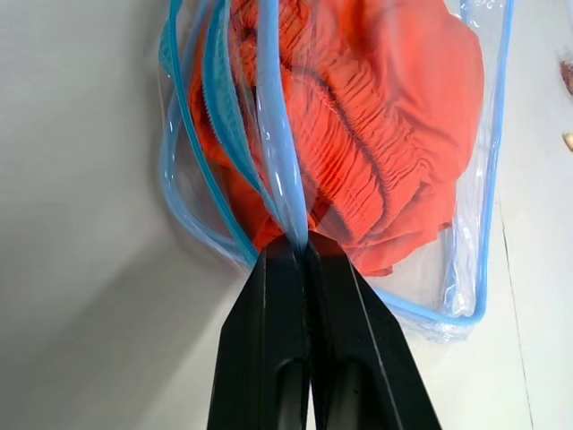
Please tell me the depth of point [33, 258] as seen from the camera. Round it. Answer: It's about 10 centimetres away.
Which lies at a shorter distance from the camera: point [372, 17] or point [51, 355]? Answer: The nearer one is point [51, 355].
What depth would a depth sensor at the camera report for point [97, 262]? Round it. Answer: Maybe 10 centimetres.
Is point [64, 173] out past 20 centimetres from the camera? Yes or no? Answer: no
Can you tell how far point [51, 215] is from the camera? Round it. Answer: It's roughly 10 centimetres from the lens.
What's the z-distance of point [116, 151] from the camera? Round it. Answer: Approximately 11 centimetres.
